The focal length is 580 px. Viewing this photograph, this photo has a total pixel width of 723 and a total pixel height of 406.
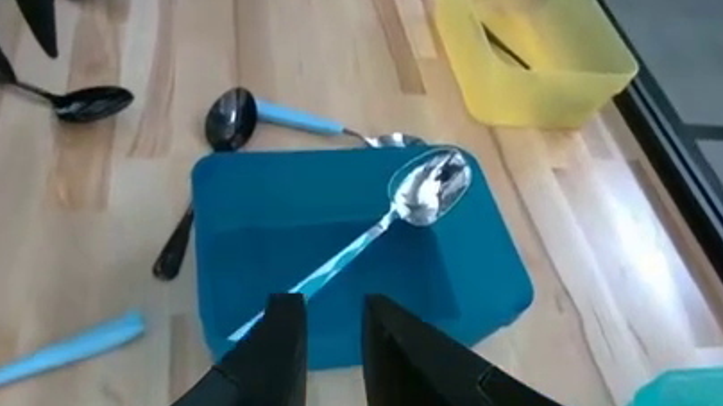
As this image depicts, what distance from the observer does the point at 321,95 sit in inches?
19.68

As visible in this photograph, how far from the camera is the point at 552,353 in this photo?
15.47 inches

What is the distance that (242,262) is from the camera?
0.379m

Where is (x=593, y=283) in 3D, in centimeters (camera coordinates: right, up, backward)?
(16.4, -5.8, -43.7)

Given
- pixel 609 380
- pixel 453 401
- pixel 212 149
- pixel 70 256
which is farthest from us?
pixel 212 149

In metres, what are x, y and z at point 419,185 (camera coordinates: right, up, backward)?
(0.035, 0.011, -0.378)

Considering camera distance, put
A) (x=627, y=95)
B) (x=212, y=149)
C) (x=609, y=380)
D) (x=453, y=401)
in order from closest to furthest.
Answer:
(x=453, y=401) < (x=609, y=380) < (x=212, y=149) < (x=627, y=95)

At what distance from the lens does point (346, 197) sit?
0.402 meters

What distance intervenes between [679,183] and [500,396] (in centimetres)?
50.6

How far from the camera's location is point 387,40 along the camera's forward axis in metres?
0.568

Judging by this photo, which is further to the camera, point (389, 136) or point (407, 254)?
point (389, 136)

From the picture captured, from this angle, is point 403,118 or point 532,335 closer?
point 532,335

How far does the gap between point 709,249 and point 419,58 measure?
28.4 cm

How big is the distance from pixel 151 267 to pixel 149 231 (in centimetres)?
2.9

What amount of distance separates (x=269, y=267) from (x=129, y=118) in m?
0.170

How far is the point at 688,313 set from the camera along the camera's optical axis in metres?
0.439

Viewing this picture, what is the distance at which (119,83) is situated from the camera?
1.502 ft

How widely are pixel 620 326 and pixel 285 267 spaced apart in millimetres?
233

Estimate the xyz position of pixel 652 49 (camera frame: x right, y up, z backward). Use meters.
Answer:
(1.057, 0.563, -2.302)

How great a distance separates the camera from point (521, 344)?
15.41 inches

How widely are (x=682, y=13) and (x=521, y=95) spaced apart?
241.6cm

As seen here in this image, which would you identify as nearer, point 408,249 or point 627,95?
point 408,249

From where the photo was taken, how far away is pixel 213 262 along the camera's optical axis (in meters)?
0.375
